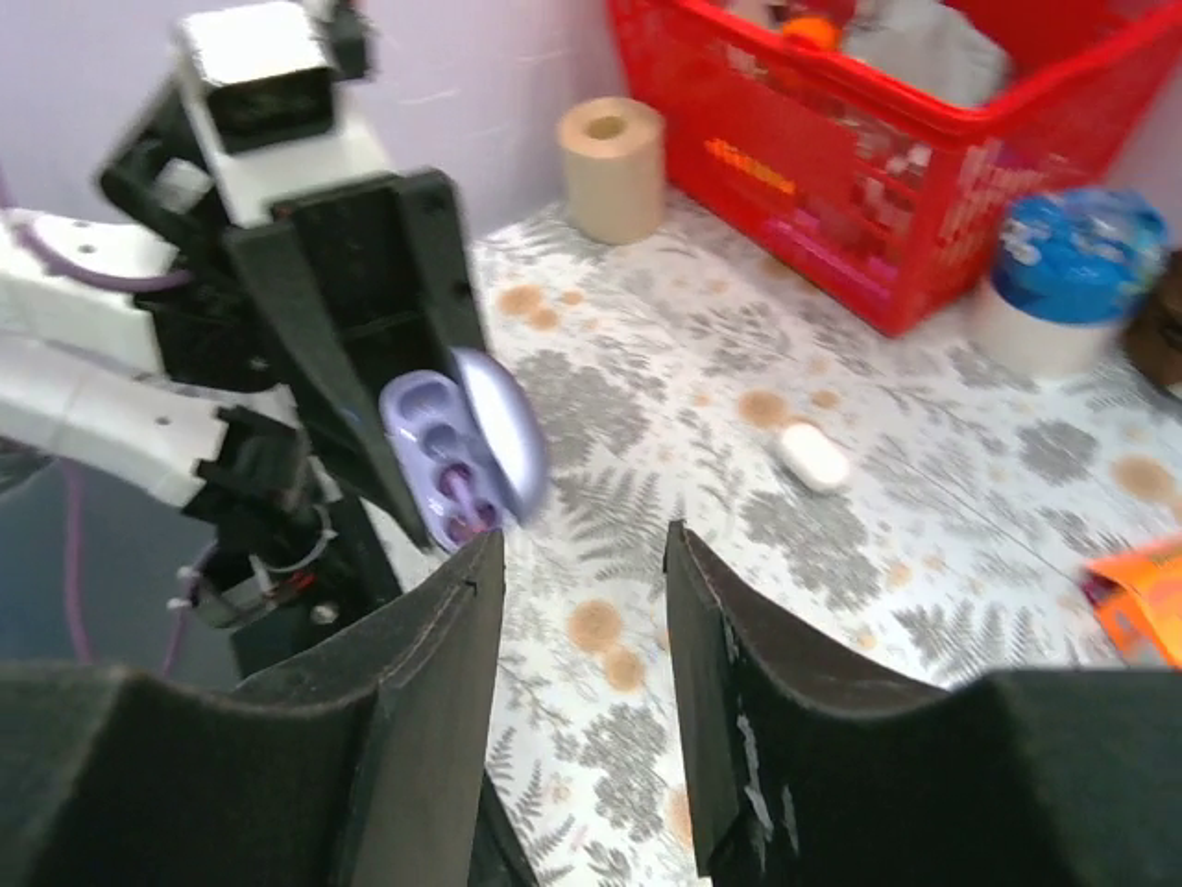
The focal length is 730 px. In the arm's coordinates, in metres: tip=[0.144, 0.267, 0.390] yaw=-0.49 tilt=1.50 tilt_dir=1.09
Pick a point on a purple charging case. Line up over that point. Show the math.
Purple charging case: at (473, 429)
Where the gripper would land: (688, 834)
Error right in the picture ~ -0.049 m
Error up in the picture ~ 0.079 m
Picture right, in the arm's axes = (cos(yaw), sin(yaw)) = (cos(-0.49), sin(-0.49)) = (0.882, -0.471)
Picture up, in the arm's axes = (-sin(yaw), cos(yaw)) = (0.471, 0.882)
Move = error right * picture right + error up * picture up = -0.049 * (0.882, -0.471) + 0.079 * (0.471, 0.882) = (-0.006, 0.093) m
Goal = tip + move = (0.144, 0.267) + (-0.006, 0.093) = (0.138, 0.360) m
Length of the move = sqrt((-0.006)**2 + 0.093**2) = 0.093 m
Lined up already (within 0.02 m)? 0.093 >= 0.02, so no
